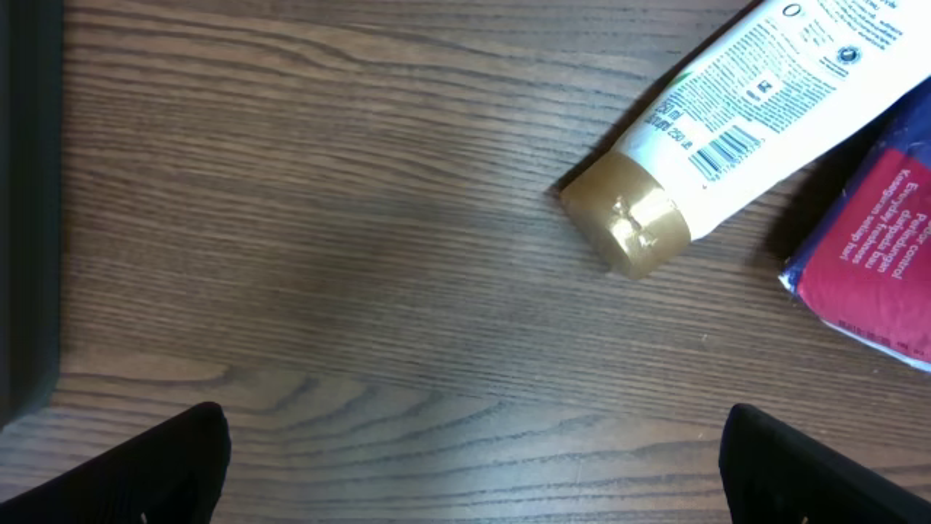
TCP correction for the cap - 58 millimetres right, then 14 millimetres up
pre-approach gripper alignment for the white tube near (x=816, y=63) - 128 millimetres right, then 63 millimetres up
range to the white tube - 170 millimetres
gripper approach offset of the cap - 89 millimetres
